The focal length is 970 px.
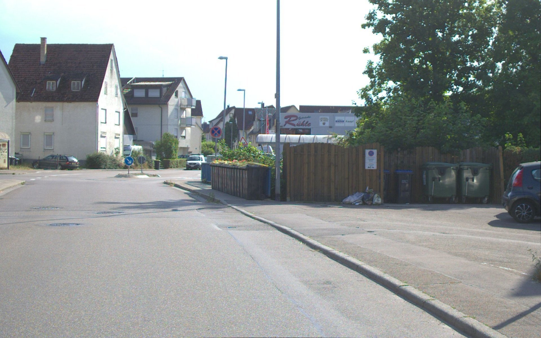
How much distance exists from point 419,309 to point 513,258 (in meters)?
4.89

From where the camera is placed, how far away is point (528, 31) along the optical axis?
39915 millimetres

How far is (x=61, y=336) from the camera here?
8549 millimetres

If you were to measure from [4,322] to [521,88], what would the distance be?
1261 inches

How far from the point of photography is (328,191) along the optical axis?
2963 centimetres

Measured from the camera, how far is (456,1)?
133 ft

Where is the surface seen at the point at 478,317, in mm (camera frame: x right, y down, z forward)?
(1980, 1424, 9102)

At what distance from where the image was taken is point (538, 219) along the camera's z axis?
23098mm

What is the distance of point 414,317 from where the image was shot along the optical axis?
9.58 metres

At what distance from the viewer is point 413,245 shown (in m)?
15.6

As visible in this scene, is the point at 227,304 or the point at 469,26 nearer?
the point at 227,304

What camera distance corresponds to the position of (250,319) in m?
9.44

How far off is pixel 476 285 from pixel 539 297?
991mm

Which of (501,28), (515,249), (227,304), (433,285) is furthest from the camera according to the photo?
(501,28)

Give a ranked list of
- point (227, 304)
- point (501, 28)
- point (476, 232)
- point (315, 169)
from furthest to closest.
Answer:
point (501, 28), point (315, 169), point (476, 232), point (227, 304)

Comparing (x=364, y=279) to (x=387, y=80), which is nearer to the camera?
(x=364, y=279)

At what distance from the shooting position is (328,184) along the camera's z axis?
29607mm

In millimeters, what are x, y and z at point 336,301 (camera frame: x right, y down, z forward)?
(731, 1470, 10487)

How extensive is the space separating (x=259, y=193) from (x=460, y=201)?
6.63 m

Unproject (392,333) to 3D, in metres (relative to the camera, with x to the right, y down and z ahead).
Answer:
(1.12, 1.52, 8.77)

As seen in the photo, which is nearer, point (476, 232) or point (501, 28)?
point (476, 232)

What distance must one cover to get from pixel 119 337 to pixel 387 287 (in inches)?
154

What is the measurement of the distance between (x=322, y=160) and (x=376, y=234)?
1219cm
